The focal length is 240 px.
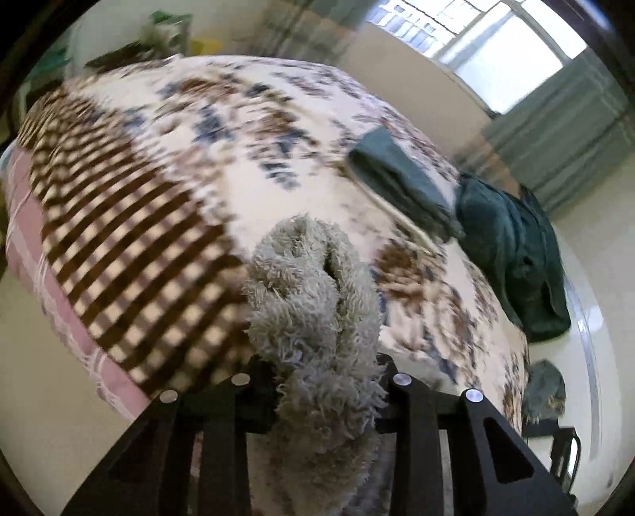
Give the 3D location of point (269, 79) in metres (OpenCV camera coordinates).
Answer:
(-0.148, -0.562, 0.551)

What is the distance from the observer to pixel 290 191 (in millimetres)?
362

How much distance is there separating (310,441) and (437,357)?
413 millimetres

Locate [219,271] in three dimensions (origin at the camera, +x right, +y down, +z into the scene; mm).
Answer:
(-105, 5, 240)

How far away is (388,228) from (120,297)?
0.472 metres

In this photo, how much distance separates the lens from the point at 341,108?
2.181 ft

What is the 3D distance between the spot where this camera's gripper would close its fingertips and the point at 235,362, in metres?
0.122

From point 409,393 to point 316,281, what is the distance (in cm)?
5.1

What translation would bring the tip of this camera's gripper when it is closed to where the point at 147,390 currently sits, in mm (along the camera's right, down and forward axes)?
(-146, 70, 15)

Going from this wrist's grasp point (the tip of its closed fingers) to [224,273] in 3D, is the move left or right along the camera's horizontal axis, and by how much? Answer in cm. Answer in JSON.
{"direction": "left", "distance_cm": 10.1}

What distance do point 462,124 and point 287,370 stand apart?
1904 millimetres

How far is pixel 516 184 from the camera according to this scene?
1236 mm

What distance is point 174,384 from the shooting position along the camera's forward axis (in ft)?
0.534

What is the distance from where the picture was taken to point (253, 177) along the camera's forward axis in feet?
1.088

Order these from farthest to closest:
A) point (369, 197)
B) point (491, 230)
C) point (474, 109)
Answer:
point (474, 109) → point (491, 230) → point (369, 197)

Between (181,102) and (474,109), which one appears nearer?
(181,102)

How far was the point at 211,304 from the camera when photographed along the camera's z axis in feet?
0.719

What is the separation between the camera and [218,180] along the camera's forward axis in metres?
0.294

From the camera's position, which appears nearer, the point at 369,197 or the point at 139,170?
the point at 139,170

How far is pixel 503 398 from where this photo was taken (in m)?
0.483

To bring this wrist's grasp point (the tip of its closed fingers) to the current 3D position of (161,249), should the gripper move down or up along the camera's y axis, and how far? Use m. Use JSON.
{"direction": "up", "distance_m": 0.053}

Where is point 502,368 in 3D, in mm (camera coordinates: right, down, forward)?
(592, 325, 559)

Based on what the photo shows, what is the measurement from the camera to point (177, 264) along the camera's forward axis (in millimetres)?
216

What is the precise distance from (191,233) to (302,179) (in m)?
0.220

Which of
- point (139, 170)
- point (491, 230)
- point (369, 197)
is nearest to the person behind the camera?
point (139, 170)

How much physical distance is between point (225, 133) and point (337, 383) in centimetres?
41.9

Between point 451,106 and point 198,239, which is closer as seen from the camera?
point 198,239
